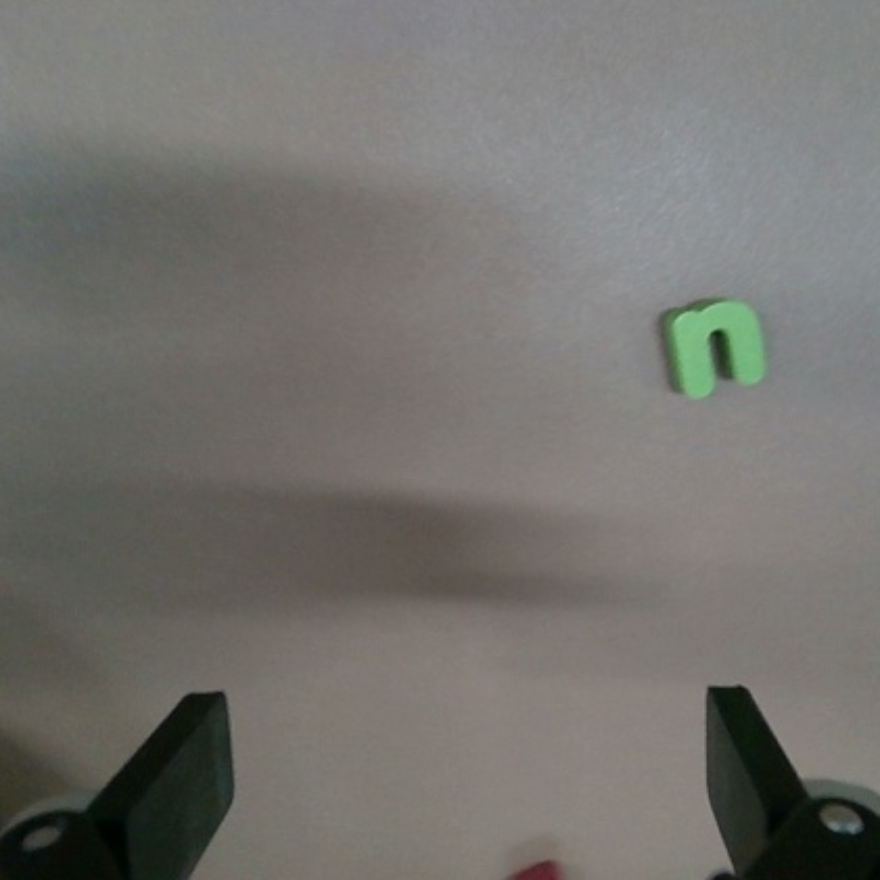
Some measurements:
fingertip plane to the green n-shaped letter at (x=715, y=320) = 5.9 cm
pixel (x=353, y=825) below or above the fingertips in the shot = below
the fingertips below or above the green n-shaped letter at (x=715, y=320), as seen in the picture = below
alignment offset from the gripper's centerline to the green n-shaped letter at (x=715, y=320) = right: 6.3 cm, up: 7.6 cm
